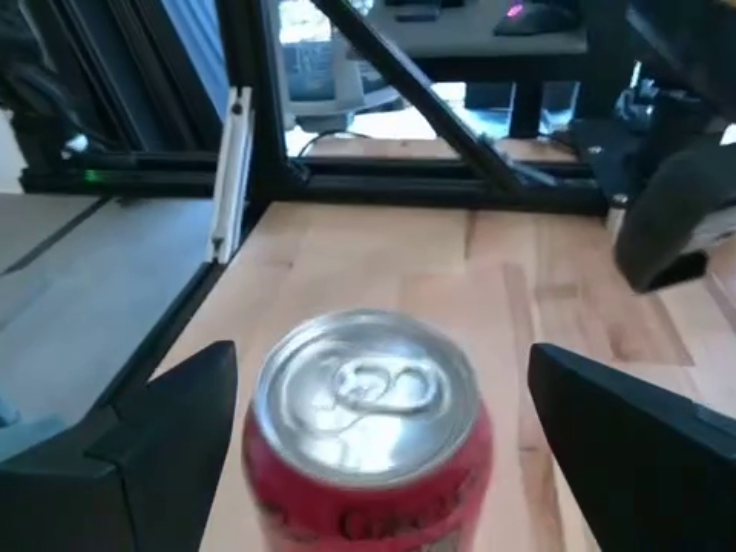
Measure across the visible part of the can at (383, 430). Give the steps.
Physical span ≈ 5.7 cm
Edges: (244, 430), (491, 430)
Apparent span = 491 - 244 = 247 px
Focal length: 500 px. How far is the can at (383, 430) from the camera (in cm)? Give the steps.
Depth = focal length * physical span / apparent span = 500 * 5.7 / 247 = 11.5 cm
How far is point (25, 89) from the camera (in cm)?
46.6
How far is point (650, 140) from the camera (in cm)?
41.5
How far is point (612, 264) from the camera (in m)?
0.371
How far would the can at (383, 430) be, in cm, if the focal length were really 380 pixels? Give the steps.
Depth = focal length * physical span / apparent span = 380 * 5.7 / 247 = 8.8 cm
